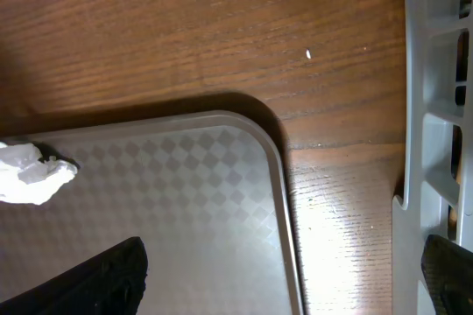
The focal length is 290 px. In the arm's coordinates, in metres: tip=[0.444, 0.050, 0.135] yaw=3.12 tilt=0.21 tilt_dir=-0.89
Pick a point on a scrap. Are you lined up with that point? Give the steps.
Scrap: at (31, 175)
Spot straight below the gripper: (303, 151)
Gap right in the image ≈ -0.241 m
Gap up in the image ≈ -0.025 m
Image right, in the arm's axes = (cos(yaw), sin(yaw)) = (cos(3.12), sin(3.12)) = (-1.000, 0.022)
Image up, in the arm's axes = (-sin(yaw), cos(yaw)) = (-0.022, -1.000)
Move = gap right × image right + gap up × image up = -0.241 × (-1.000, 0.022) + (-0.025) × (-0.022, -1.000) = (0.242, 0.020) m
Goal = tip + move = (0.444, 0.050) + (0.242, 0.020) = (0.686, 0.070) m
Distance to move = √(0.242² + 0.020²) = 0.243 m
Lined up (within 0.02 m)? 0.243 ≥ 0.02, so no
